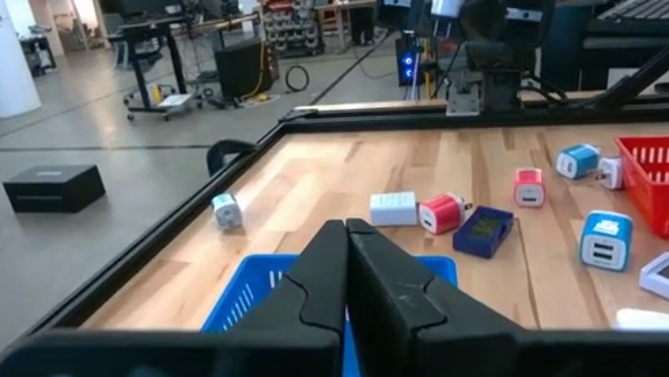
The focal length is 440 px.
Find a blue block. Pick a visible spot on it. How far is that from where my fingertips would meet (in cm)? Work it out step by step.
Where the fingertips would meet: pixel (345, 236), depth ≈ 11.0 cm
Blue block: pixel (607, 232), depth ≈ 34.5 cm
Forward = object depth − fingertip depth = 34.5 − 11.0 = 23.5 cm
Right of the fingertips ≈ 22.9 cm
Down from the fingertips ≈ 3.8 cm
Total distance = √(forward² + right² + down²) = √(23.5² + 22.9² + 3.8²) = 33.0 cm
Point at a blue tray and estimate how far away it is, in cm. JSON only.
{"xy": [263, 268], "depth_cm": 33.3}
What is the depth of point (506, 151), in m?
0.590
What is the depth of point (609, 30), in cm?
85.9
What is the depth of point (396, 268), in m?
0.077
